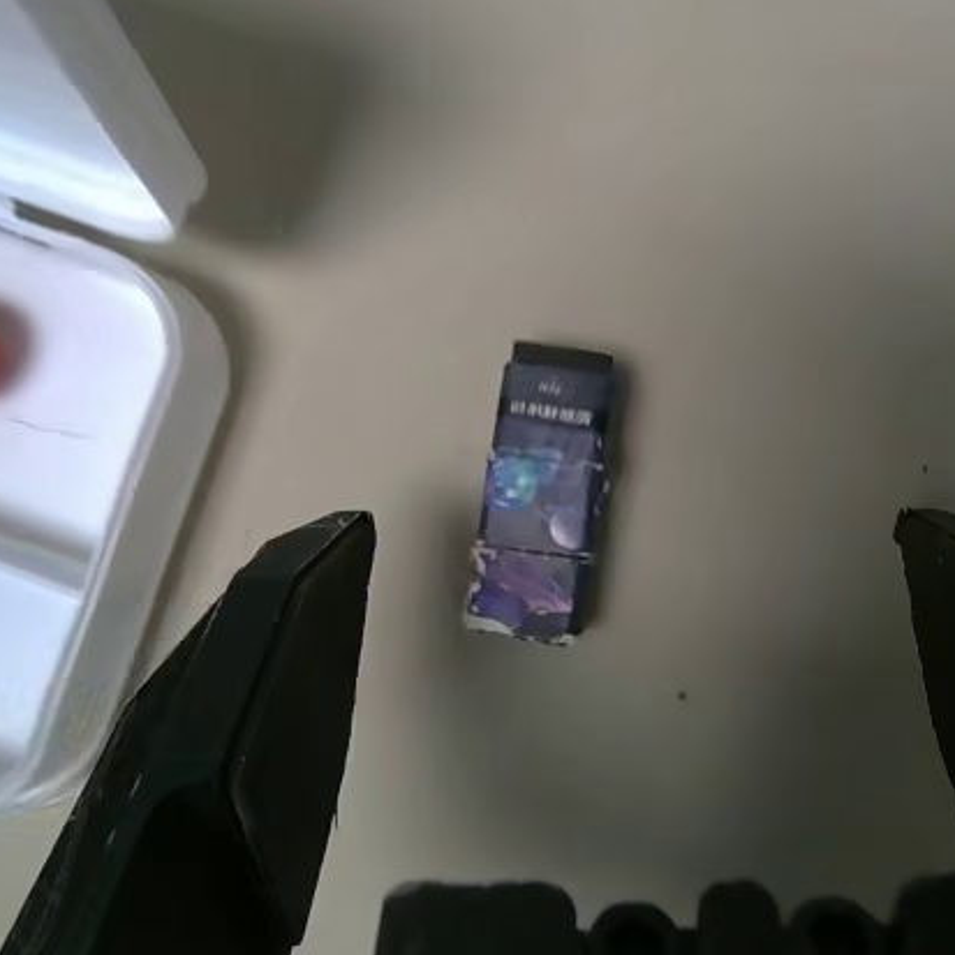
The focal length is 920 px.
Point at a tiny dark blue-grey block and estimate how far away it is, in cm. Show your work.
Location: (544, 495)
Endpoints: (527, 640), (567, 347)
Apparent size = √((567 - 527)² + (640 - 347)²) = 296 px
Real size ≈ 4.3 cm
Distance = focal length · real size / apparent size = 920 · 4.3 / 296 = 13.4 cm
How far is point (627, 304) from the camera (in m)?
0.14
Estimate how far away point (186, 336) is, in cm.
13.8
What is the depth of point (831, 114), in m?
0.14
